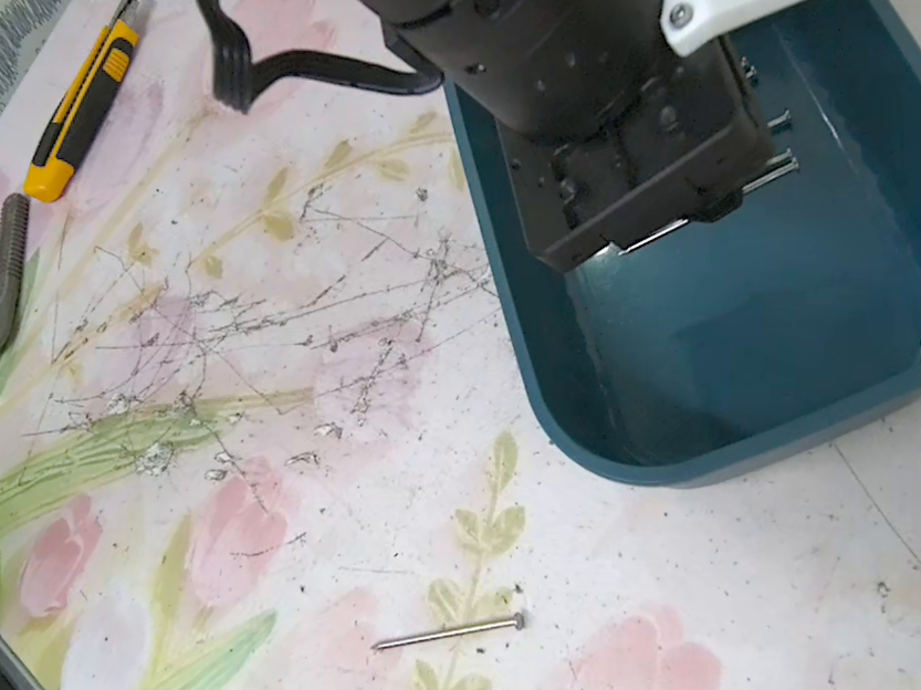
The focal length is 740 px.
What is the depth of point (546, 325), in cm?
30.6
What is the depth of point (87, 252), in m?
0.503
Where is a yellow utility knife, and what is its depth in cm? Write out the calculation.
Pixel: (62, 147)
Endpoints: (34, 197), (130, 25)
Size in the image = sqrt((130 - 34)^2 + (197 - 25)^2) = 197 px
Real size: about 13.5 cm
Depth = focal length * real size / size in the image = 740 * 13.5 / 197 = 50.7 cm
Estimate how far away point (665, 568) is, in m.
0.298
